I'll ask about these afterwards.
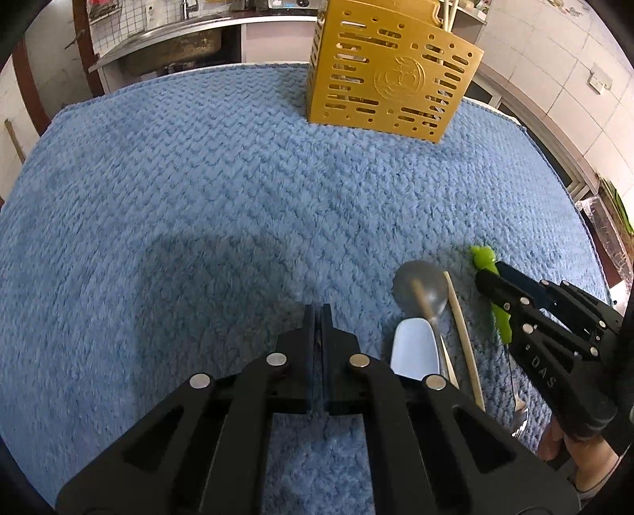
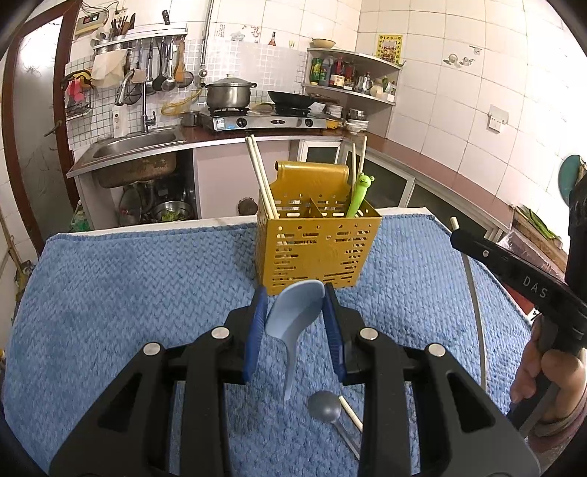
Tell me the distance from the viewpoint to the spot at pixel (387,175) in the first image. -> 19.5 centimetres
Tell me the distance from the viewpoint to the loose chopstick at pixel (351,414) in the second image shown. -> 19.2 centimetres
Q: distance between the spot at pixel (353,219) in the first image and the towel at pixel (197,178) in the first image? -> 12.2 centimetres
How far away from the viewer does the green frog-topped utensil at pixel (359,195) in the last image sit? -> 32.0 centimetres
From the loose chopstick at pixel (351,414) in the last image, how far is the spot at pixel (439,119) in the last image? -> 175.8 centimetres
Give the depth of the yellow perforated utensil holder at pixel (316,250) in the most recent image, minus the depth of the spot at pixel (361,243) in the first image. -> 12.9 centimetres
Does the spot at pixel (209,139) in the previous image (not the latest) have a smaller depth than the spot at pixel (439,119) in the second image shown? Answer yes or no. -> yes
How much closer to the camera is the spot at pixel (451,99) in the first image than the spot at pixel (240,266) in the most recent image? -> 17.2 centimetres
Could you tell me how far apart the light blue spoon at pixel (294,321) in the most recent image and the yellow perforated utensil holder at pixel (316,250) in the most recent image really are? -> 17.6 centimetres
